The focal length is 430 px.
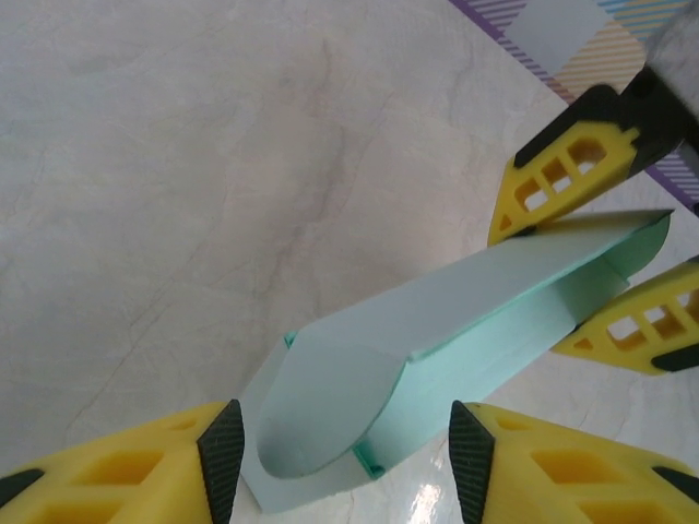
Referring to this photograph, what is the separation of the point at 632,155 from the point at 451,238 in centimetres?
17.7

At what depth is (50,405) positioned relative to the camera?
0.531 feet

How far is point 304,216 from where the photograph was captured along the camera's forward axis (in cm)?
25.8

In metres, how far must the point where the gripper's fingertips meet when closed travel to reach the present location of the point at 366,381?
0.011

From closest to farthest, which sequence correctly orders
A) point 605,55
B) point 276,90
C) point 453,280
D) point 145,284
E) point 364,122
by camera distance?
point 453,280, point 145,284, point 276,90, point 364,122, point 605,55

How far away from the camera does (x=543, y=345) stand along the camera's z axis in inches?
5.38

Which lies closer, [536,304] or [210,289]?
[536,304]

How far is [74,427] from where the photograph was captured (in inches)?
6.38

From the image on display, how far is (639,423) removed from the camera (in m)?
0.303

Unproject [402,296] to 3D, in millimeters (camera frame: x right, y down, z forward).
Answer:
(17, 9, 121)

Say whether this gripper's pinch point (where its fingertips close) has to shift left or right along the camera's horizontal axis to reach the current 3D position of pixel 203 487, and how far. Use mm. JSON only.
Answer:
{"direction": "left", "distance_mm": 24}

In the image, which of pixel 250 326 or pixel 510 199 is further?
pixel 250 326

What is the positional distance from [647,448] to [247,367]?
0.283 metres

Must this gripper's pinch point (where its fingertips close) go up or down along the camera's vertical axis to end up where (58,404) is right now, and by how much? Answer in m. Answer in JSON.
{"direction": "down", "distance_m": 0.019}

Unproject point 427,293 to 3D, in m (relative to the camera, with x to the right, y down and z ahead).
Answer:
(0.023, 0.008, 0.119)

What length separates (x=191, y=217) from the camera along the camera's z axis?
0.225m

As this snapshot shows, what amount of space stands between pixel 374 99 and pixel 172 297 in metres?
0.232

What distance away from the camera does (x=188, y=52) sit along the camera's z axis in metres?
0.281

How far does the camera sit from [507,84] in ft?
1.535

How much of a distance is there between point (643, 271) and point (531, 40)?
33.5cm

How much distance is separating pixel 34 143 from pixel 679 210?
0.642 meters

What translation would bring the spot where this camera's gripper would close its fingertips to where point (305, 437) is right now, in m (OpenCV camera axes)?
(-0.009, 0.004, 0.005)

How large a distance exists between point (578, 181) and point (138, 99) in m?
0.232

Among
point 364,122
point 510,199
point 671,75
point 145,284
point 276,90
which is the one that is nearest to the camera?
point 671,75

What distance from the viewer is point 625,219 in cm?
16.0

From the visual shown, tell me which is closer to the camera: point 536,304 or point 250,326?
point 536,304

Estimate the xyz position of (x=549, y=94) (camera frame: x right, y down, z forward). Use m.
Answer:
(0.246, -0.201, 0.506)
